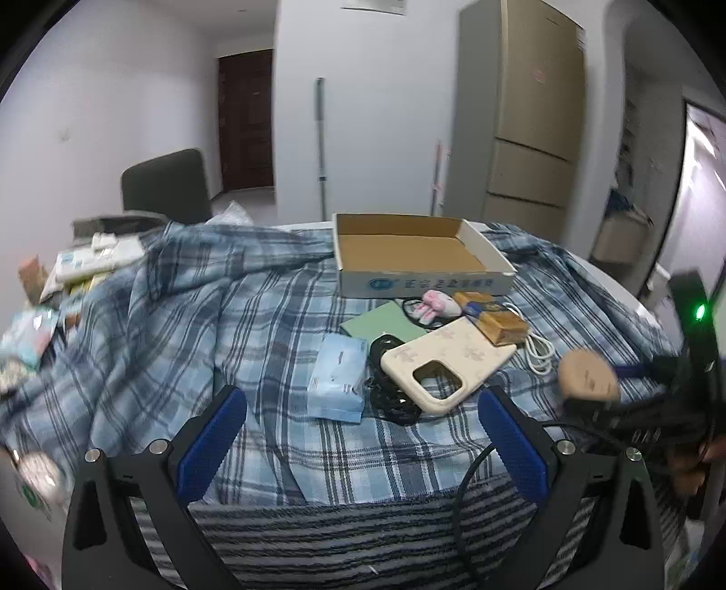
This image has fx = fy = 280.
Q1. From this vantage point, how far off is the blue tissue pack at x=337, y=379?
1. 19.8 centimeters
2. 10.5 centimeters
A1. 1

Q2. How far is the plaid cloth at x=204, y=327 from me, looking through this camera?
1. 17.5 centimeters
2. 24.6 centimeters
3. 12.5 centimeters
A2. 2

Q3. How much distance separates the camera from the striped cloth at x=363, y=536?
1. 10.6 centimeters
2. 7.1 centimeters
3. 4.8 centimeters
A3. 1

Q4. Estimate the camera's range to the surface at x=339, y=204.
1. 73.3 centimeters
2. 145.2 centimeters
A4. 2

